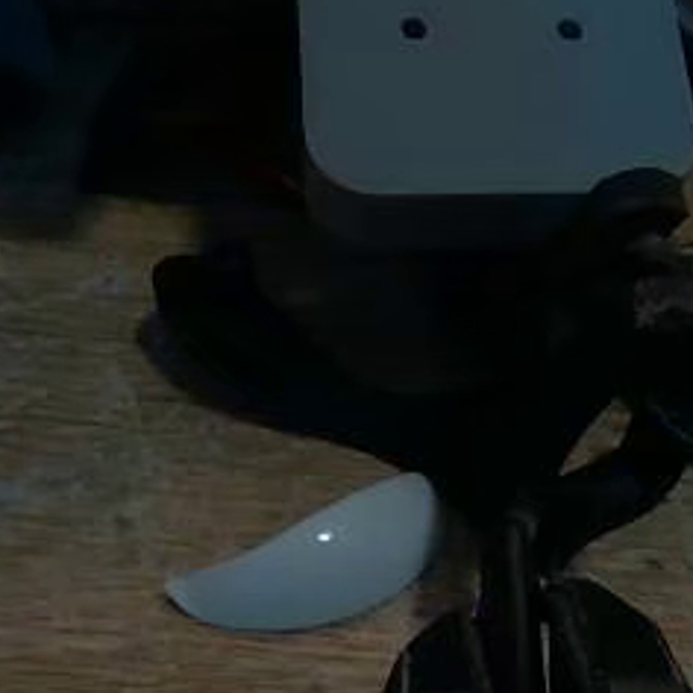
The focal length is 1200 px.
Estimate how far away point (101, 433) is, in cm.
15.1
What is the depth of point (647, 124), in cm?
15.3
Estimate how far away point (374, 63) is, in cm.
15.0
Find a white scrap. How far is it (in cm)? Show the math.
Location: (309, 568)
Edges: (211, 624), (438, 514)
Apparent span = √((438 - 211)² + (624 - 514)²) = 252 px
Actual span ≈ 2.8 cm
Depth = focal length × actual span / apparent span = 1200 × 2.8 / 252 = 13.3 cm
